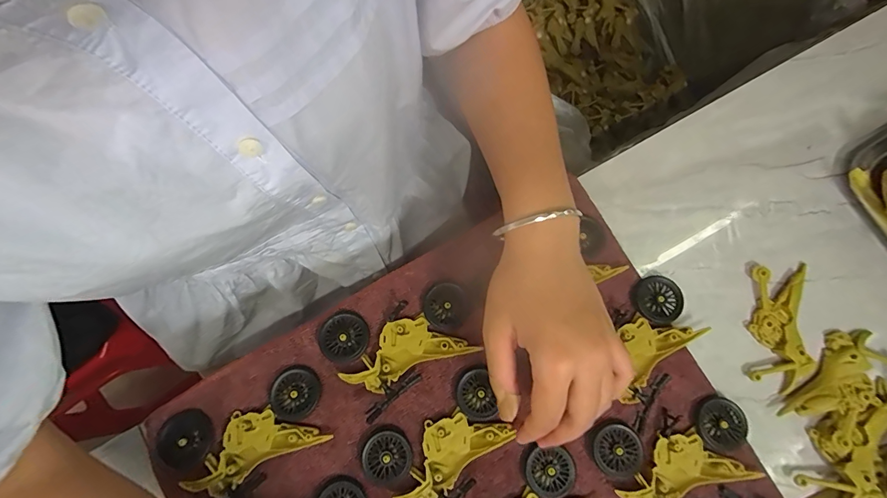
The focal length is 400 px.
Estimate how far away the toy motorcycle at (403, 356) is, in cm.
31.2
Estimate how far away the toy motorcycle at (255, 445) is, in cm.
29.9
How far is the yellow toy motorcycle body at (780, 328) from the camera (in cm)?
32.5
